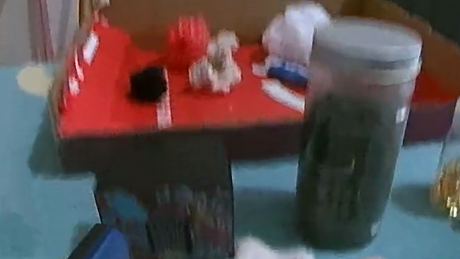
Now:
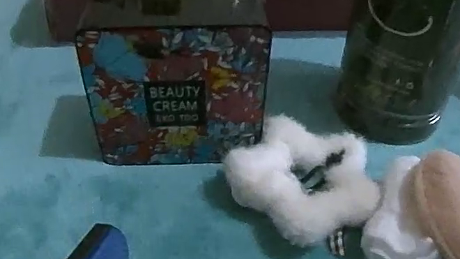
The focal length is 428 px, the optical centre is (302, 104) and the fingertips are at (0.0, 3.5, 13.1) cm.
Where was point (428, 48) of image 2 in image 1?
[356, 181]
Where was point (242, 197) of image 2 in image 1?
out of view
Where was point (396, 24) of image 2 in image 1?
[331, 162]
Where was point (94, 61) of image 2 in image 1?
[108, 206]
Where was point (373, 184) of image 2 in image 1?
out of view
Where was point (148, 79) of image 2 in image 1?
[148, 221]
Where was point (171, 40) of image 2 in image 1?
[163, 195]
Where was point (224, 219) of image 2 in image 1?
out of view
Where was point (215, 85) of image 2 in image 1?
[196, 224]
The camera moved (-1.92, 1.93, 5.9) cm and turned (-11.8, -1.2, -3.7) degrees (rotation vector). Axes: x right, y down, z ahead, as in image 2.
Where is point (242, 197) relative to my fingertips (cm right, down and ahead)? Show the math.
Match in image 1: out of view, so can't triangulate
Depth ≈ 15.0 cm
Right of the camera = (x - centre x) * depth / focal length = (242 - 302) * 15.0 / 428 = -2.1 cm
Down from the camera = (y - centre y) * depth / focal length = (197 - 104) * 15.0 / 428 = 3.3 cm
From the fingertips = (right, down, depth) - fingertips = (-2.1, 3.3, 15.0) - (0.0, 3.5, 13.1) = (-2.1, -0.2, 1.9) cm
Between the fingers? no
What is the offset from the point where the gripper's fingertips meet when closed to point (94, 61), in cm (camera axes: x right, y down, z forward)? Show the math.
Match in image 1: (108, 206)
Lens distortion: too large to triangulate
Depth ≈ 13.4 cm
Right of the camera ≈ -7.1 cm
Down from the camera ≈ -1.5 cm
From the fingertips = (right, down, depth) - fingertips = (-7.1, -1.5, 13.4) - (0.0, 3.5, 13.1) = (-7.1, -5.0, 0.3) cm
Between the fingers? no
